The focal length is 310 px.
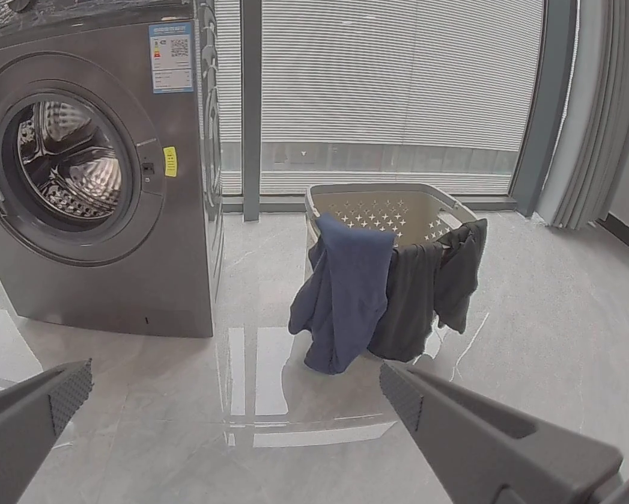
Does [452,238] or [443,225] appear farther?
[443,225]

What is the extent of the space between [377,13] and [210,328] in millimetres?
1278

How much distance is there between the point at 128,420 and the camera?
542 millimetres

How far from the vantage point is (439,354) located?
0.823 meters

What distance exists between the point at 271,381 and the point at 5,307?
0.829 metres

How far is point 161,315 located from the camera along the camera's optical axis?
67.9cm

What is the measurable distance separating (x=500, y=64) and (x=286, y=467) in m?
1.734

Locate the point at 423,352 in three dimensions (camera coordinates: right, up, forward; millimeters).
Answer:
(288, -261, 822)

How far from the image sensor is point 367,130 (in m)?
1.331

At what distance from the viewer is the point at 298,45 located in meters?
1.064

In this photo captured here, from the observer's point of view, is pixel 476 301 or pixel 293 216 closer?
pixel 476 301

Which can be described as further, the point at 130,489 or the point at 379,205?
the point at 379,205

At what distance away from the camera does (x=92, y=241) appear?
1.728ft

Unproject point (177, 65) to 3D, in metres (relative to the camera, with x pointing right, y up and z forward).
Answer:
(-0.196, 0.284, 0.390)

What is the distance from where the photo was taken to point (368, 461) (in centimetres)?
57.7

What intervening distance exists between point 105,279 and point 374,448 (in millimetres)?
671

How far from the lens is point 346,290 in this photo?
0.587 m
